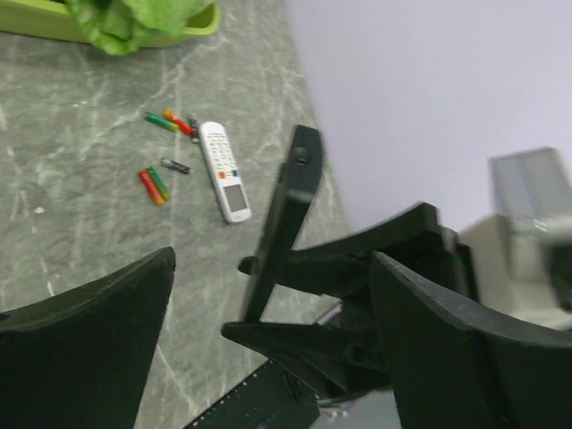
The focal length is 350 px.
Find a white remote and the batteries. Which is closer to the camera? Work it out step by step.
White remote: at (223, 172), depth ~ 48.1 cm
Batteries: at (151, 186), depth ~ 40.4 cm
Compare the depths: 40.4 < 48.1
Closer: batteries
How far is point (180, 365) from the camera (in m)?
0.387
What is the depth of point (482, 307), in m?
0.090
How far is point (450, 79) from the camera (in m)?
0.667
